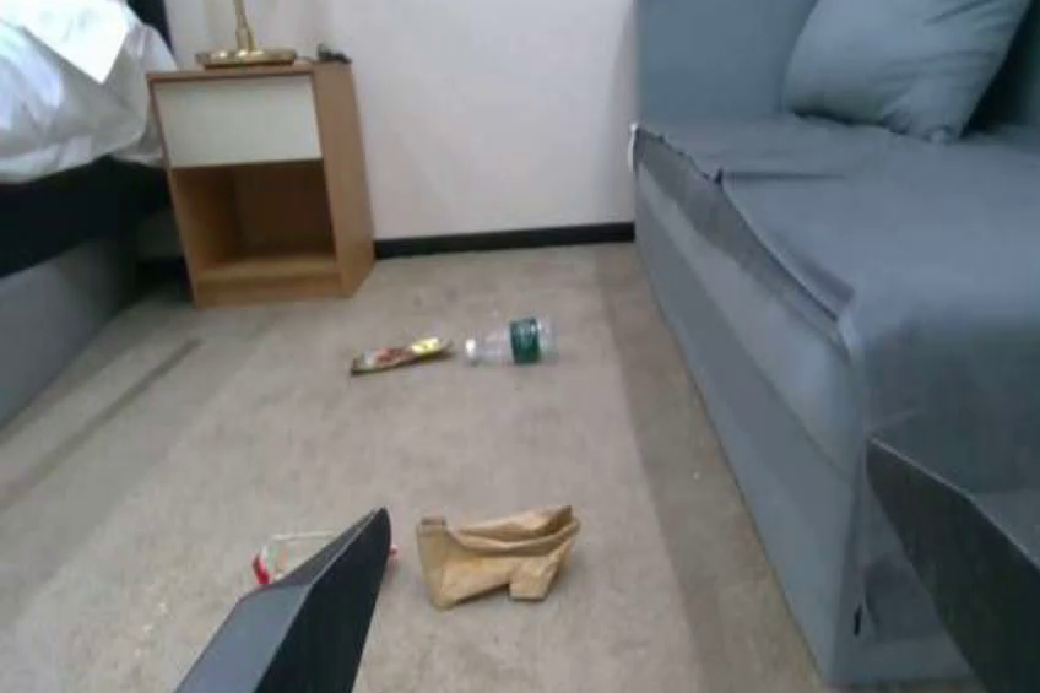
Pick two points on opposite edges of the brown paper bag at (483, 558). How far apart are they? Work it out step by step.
Real size ≈ 16.8 cm
Opposite edges: (422, 564), (569, 551)
Size in the image = sqrt((569 - 422)^2 + (564 - 551)^2) = 148 px
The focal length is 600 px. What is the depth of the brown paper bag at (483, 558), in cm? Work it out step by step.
Depth = focal length * real size / size in the image = 600 * 16.8 / 148 = 68.1 cm
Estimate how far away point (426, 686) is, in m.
0.597
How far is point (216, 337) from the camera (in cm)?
137.7
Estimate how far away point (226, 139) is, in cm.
144.0
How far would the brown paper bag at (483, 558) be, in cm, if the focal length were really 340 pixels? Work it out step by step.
Depth = focal length * real size / size in the image = 340 * 16.8 / 148 = 38.6 cm
